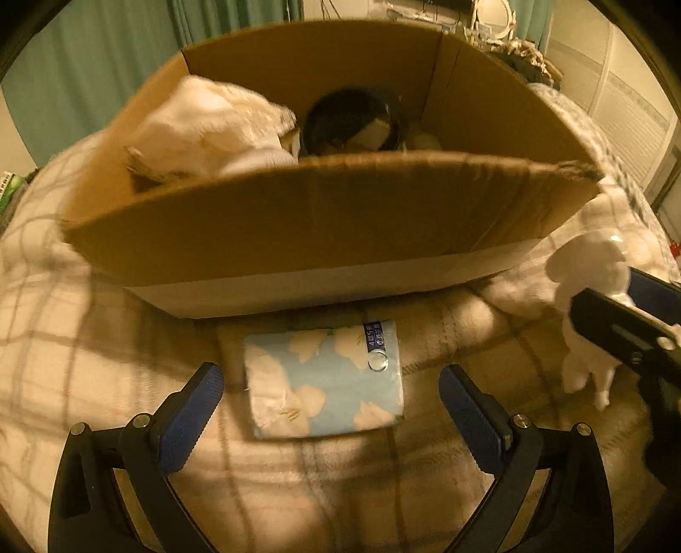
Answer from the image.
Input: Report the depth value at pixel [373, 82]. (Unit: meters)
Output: 0.172
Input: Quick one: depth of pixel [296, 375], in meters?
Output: 0.107
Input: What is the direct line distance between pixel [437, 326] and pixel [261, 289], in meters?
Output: 0.091
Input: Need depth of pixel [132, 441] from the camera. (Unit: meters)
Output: 0.049
